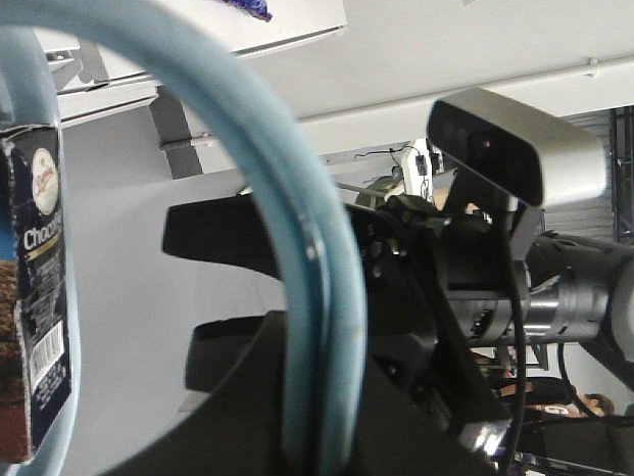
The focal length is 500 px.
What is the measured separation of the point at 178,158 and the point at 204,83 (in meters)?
1.648

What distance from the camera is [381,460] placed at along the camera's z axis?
0.208 ft

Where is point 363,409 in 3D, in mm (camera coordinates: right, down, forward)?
(7, 26, 78)

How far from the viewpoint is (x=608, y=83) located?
121.7 centimetres

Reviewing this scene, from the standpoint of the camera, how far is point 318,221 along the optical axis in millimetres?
81

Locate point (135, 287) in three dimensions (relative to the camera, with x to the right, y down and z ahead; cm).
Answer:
(-53.9, 14.7, 149.3)

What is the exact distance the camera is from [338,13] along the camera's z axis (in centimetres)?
111.7

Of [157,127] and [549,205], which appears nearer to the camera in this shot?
[549,205]

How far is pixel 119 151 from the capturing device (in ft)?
4.756

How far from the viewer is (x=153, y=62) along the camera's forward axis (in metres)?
0.079

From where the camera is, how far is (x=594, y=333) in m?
0.284

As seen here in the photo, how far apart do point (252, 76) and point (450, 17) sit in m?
1.277

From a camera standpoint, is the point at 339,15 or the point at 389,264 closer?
the point at 389,264

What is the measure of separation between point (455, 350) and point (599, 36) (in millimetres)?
1255

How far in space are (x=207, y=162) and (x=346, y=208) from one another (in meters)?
1.467

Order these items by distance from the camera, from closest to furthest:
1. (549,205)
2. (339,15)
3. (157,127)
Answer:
(549,205), (339,15), (157,127)

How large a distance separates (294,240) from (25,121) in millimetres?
156

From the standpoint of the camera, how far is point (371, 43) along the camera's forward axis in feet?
4.198

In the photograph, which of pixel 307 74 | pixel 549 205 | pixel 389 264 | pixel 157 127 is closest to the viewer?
pixel 549 205

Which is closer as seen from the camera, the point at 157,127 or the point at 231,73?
the point at 231,73

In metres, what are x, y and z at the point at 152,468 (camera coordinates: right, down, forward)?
(-0.018, 0.026, 0.057)

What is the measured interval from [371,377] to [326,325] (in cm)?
1.8

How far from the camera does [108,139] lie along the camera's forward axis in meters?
1.409
